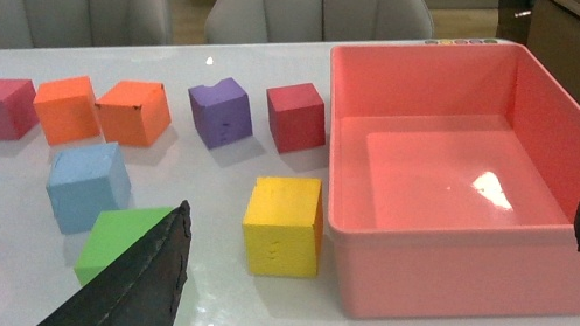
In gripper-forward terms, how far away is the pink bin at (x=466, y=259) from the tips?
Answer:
roughly 16.1 cm
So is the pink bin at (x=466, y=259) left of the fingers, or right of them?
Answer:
right
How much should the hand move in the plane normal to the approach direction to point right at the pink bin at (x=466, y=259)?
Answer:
right 9.3 cm, down 19.4 cm
